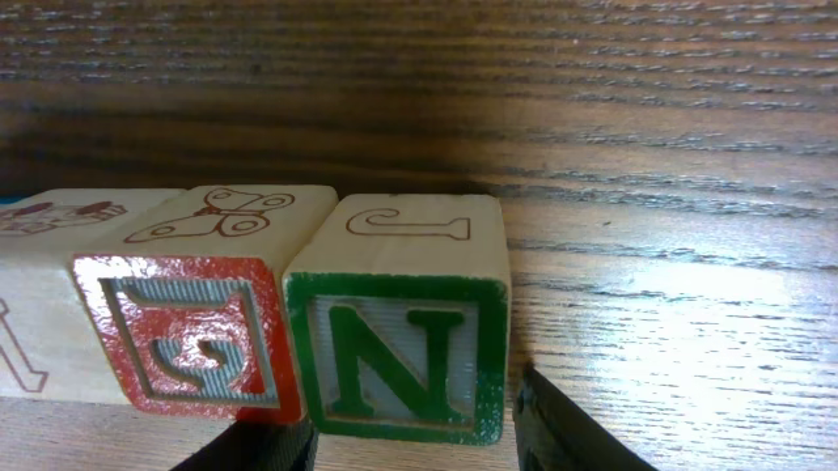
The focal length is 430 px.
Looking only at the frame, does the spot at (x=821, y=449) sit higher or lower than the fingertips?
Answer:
lower
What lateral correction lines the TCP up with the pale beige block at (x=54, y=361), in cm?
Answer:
5.7 cm left
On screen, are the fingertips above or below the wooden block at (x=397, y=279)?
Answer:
below
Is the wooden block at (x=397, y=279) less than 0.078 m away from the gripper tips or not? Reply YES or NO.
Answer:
YES
